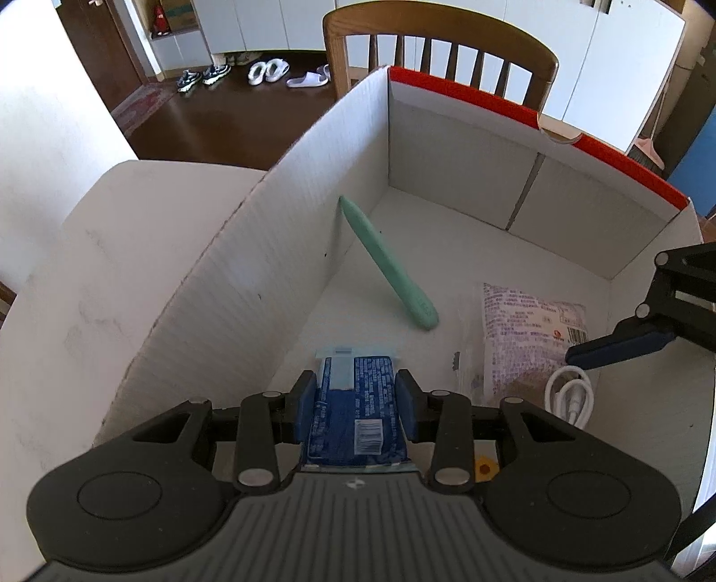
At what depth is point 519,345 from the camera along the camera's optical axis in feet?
0.469

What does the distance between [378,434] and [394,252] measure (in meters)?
0.122

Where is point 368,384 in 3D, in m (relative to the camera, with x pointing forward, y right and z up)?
(0.136, 0.004, -0.035)

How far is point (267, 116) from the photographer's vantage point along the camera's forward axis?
142.7cm

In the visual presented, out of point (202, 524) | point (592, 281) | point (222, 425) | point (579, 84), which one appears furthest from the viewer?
point (579, 84)

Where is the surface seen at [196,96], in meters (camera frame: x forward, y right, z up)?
(1.616, -1.013, 1.278)

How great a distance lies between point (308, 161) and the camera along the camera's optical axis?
0.432 feet

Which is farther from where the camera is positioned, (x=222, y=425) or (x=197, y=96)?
(x=197, y=96)

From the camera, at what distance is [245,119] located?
1.433 m

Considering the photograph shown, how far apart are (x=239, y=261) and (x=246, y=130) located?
62.13 inches

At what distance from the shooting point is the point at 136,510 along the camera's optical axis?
0.043 m

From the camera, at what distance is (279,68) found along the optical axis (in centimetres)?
156.5

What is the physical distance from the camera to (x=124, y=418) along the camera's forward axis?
0.080 meters

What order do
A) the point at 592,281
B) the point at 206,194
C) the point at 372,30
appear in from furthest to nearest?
the point at 372,30 > the point at 206,194 > the point at 592,281

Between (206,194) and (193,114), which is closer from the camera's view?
(206,194)

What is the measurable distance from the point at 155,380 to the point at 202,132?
1.754m

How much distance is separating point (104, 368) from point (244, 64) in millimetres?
2295

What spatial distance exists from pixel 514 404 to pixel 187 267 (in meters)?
0.223

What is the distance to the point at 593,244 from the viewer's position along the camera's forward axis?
176mm

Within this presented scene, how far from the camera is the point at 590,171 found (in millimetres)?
133

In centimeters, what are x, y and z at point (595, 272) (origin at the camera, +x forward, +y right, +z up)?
(19.9, 17.1, 2.1)

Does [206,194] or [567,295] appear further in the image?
[206,194]

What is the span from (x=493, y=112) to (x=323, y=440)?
163mm
